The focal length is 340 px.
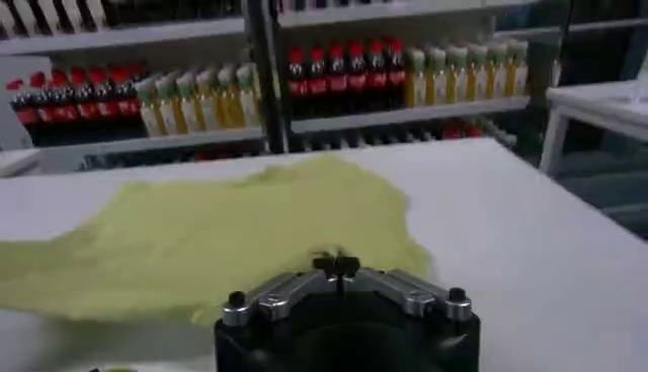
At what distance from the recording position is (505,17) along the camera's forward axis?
1426mm

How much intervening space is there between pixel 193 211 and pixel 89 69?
4.106 feet

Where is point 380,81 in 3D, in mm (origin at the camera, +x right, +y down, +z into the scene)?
(187, -399, 1203)

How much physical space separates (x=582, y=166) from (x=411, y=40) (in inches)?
61.92

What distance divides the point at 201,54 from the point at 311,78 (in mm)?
537

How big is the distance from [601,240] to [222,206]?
0.526 meters

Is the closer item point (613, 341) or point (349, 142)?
point (613, 341)

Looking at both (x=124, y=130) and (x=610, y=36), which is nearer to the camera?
(x=124, y=130)

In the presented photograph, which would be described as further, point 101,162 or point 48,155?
point 101,162

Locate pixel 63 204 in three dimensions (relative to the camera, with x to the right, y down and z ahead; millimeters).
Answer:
(-493, 22, 618)

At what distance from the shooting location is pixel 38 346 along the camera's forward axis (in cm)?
32.4

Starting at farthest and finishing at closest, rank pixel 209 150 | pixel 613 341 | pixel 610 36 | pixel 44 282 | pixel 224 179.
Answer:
pixel 610 36
pixel 209 150
pixel 224 179
pixel 44 282
pixel 613 341

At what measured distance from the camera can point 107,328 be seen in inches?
13.29

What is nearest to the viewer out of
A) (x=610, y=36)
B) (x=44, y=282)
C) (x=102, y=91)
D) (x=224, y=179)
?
(x=44, y=282)

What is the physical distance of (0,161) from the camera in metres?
0.916

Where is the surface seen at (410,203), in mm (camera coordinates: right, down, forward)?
(127, 17, 517)

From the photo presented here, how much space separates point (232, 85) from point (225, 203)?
0.784m

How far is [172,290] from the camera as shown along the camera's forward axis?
36.4cm

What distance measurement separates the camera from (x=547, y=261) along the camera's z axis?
37.6 centimetres

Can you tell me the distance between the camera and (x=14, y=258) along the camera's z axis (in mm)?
425

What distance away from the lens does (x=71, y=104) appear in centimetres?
118.1

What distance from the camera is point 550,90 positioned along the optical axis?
1.085 meters

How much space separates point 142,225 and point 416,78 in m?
1.027
